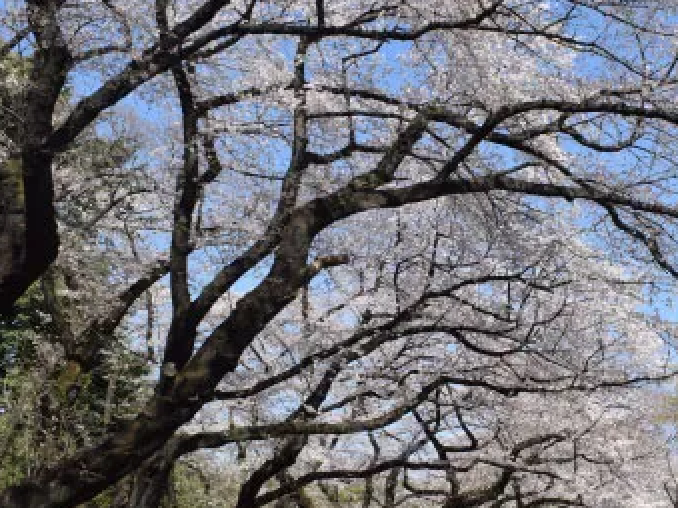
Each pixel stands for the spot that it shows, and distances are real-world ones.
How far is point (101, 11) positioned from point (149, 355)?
8499 millimetres

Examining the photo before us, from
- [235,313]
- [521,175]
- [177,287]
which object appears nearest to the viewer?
[235,313]

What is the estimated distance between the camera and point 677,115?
5.77 m

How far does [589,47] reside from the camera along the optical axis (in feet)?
21.3

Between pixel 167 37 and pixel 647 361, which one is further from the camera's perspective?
pixel 647 361

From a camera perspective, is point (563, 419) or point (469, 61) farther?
point (563, 419)

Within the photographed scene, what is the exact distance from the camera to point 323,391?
1262 cm

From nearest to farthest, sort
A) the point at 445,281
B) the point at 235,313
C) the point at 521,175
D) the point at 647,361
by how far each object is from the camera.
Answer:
the point at 235,313 → the point at 521,175 → the point at 445,281 → the point at 647,361

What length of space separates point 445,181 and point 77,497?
3.38 metres

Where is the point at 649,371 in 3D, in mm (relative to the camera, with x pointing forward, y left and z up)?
(16273, -5794, -2192)

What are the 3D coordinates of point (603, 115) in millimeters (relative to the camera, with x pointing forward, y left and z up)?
(7215, -2170, 1146)

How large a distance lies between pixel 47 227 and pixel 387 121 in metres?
4.87

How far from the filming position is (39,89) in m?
6.43

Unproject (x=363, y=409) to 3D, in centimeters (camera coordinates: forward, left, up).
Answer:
(1548, -42, -267)

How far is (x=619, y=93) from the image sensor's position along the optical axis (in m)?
6.08

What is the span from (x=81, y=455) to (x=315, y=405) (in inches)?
264

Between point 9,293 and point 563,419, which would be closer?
point 9,293

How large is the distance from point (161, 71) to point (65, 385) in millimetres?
7512

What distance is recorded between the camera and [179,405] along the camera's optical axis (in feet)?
20.4

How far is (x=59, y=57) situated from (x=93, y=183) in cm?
673

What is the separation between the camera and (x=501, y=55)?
848cm

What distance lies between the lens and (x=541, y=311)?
1437 cm

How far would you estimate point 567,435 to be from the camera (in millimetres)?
16975
